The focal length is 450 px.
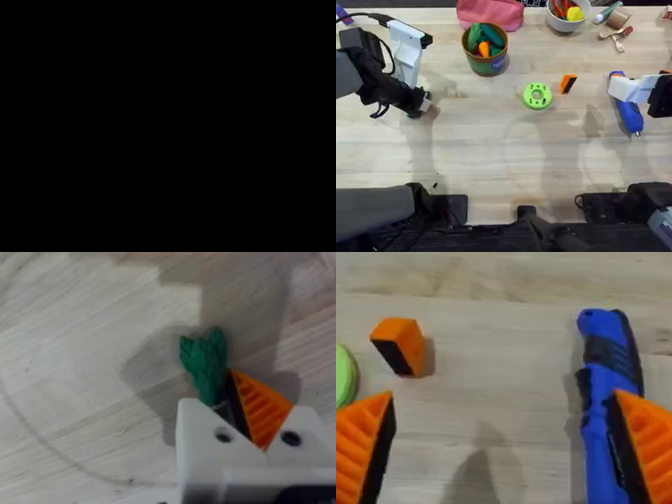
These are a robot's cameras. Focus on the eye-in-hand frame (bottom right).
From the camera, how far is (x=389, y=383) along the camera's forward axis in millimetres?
397

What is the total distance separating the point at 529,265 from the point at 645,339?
0.129 m

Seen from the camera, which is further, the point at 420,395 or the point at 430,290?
the point at 430,290

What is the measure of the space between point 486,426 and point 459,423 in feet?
0.080

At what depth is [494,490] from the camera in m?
0.368

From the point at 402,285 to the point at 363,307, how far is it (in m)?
0.042

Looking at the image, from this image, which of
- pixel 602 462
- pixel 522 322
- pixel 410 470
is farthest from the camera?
pixel 522 322

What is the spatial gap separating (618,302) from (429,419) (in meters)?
0.205

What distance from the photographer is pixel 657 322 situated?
414 millimetres

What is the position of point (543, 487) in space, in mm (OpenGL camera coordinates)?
(32, -90, -368)

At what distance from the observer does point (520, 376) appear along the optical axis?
39.8 centimetres

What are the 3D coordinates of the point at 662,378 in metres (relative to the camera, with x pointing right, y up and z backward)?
(0.140, -0.001, -0.397)

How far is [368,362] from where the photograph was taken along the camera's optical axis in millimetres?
403

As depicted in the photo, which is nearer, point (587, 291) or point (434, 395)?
point (434, 395)

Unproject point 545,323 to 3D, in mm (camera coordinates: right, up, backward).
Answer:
(38, 50, -414)

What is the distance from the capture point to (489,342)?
1.340 ft

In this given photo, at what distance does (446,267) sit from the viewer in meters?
0.433

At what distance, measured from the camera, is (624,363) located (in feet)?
1.187

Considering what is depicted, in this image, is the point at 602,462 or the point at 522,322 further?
the point at 522,322

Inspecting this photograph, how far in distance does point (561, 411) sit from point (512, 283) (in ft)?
0.436

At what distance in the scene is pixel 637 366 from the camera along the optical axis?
0.367m

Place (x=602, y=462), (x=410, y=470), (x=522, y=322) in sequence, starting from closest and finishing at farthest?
(x=602, y=462) → (x=410, y=470) → (x=522, y=322)
